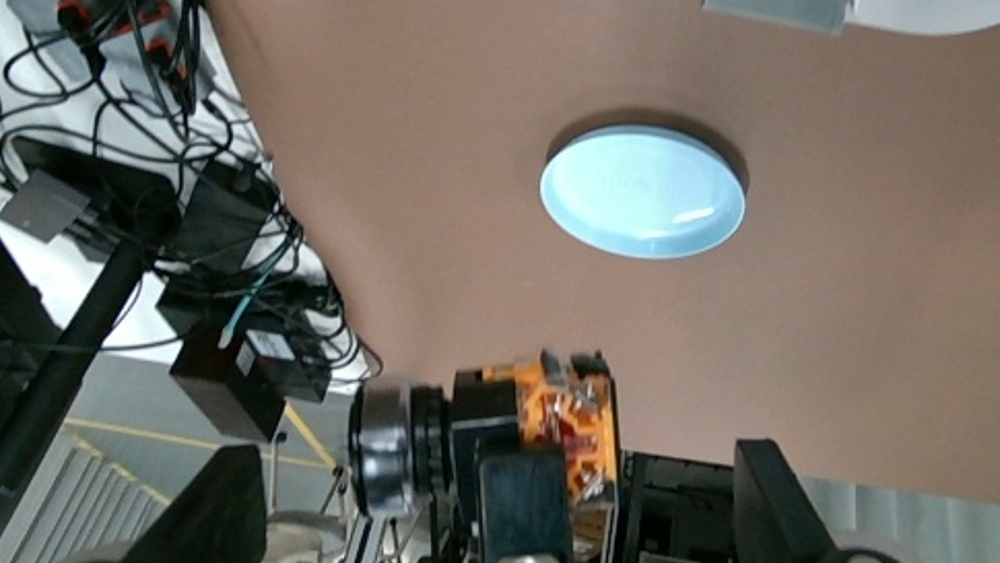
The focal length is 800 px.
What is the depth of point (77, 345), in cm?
86.4
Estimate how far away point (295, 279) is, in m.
0.999
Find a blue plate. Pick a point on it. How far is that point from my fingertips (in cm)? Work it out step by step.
Where the fingertips would meet: at (500, 456), depth ~ 16.4 cm
Blue plate: at (642, 192), depth ~ 72.8 cm
Ahead = object depth - fingertip depth = 72.8 - 16.4 = 56.4 cm
Right of the fingertips ~ 9.2 cm
Down from the fingertips ~ -3.5 cm
Distance = sqrt(ahead**2 + right**2 + down**2) = sqrt(56.4**2 + 9.2**2 + (-3.5)**2) = 57.3 cm
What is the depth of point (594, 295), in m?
0.903
